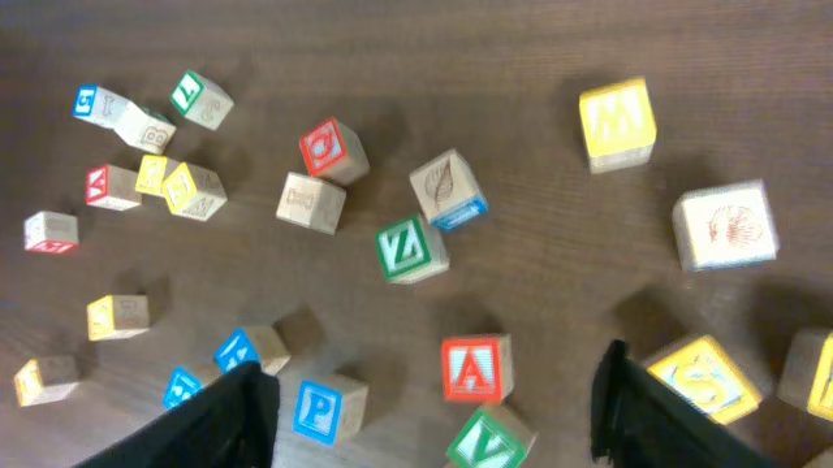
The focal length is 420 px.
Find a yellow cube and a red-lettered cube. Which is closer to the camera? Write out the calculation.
Yellow cube: at (158, 168), depth ≈ 33.7 cm
Red-lettered cube: at (331, 144), depth ≈ 27.1 cm
Depths: 27.1 < 33.7
Answer: red-lettered cube
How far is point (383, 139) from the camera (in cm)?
29.3
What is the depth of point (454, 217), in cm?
24.7
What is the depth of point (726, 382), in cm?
17.1
